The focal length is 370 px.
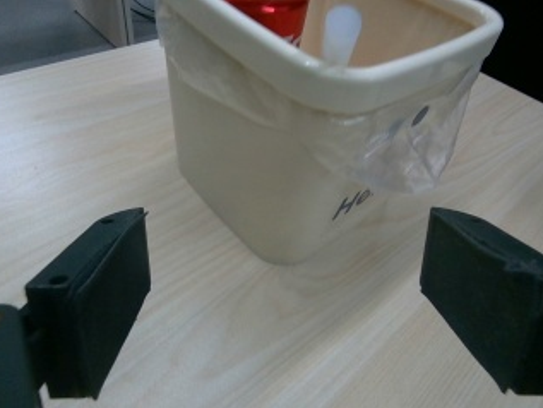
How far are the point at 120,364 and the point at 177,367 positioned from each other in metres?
0.031

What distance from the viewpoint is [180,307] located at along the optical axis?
0.226m

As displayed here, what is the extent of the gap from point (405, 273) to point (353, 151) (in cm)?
13.2

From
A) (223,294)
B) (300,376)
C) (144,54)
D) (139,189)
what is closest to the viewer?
(300,376)

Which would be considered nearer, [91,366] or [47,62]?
[91,366]

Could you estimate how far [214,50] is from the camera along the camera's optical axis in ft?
0.583

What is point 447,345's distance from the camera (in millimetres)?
237

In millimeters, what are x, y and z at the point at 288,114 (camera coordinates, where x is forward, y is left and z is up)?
(165, -7, 40)

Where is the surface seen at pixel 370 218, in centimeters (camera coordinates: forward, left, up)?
(30.0, -7.9, -1.2)

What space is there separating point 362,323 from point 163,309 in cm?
12.5

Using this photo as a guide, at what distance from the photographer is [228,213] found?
262 mm

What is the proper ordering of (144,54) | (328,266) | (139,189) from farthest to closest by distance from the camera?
(144,54), (139,189), (328,266)

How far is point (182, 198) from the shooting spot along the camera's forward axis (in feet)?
0.933

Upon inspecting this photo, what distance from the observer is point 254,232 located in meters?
0.248

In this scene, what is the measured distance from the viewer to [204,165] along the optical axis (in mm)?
259

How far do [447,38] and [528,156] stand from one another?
221mm

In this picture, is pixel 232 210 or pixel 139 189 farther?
pixel 139 189

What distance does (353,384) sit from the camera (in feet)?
0.694

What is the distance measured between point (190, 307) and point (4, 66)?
168.8cm

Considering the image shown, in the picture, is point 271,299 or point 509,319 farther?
point 271,299

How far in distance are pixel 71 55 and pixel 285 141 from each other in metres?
1.715

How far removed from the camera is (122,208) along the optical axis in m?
0.270

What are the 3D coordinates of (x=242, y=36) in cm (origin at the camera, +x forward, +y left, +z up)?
(16.1, 1.3, 7.2)
